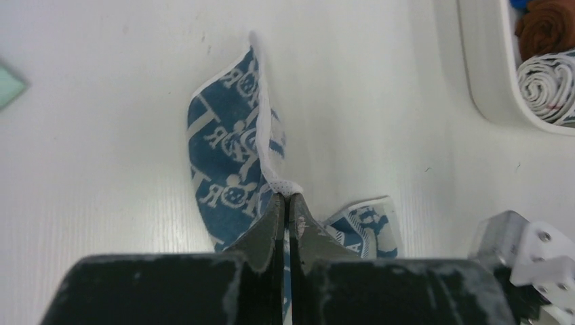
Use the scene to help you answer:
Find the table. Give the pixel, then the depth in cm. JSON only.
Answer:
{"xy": [102, 135], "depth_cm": 29.6}

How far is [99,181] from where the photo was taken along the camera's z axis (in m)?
0.293

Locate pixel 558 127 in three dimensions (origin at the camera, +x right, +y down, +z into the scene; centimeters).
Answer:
(28.6, -3.8, 31.2)

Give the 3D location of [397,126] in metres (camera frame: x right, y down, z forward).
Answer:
(0.129, -0.045, 0.359)

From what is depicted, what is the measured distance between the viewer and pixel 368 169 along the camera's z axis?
1.143 ft

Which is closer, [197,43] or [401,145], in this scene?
[197,43]

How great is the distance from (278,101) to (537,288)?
10.55 inches

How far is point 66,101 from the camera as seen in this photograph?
11.49 inches

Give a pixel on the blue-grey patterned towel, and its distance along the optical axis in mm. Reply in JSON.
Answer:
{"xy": [227, 152], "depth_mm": 309}

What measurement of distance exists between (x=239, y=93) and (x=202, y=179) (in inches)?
3.92

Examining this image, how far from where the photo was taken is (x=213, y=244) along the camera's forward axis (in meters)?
0.306

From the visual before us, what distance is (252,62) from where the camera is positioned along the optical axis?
0.323m

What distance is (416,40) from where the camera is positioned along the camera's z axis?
37.1cm

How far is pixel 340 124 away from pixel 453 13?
22.3 cm

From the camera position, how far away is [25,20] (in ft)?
0.949

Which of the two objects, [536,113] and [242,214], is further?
[536,113]

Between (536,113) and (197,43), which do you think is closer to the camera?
(197,43)

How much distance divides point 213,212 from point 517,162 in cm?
39.8

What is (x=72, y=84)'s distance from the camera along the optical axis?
0.963ft
